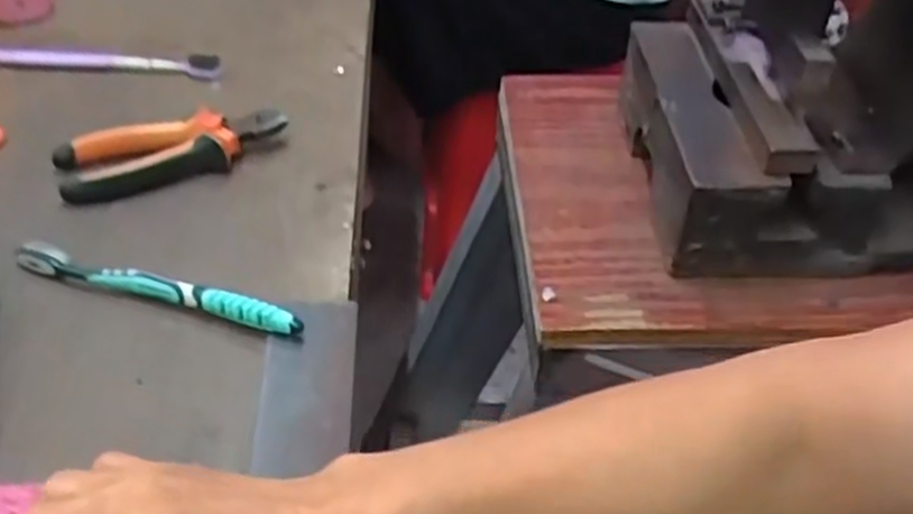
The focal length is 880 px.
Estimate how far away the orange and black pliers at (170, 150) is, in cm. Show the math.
Opposite edges: (56, 167), (287, 117)
True size across the view ≈ 16.4 cm
Apparent size = √((287 − 56)² + (167 − 117)²) = 236 px
Distance = focal length × true size / apparent size = 880 × 16.4 / 236 = 61.2 cm
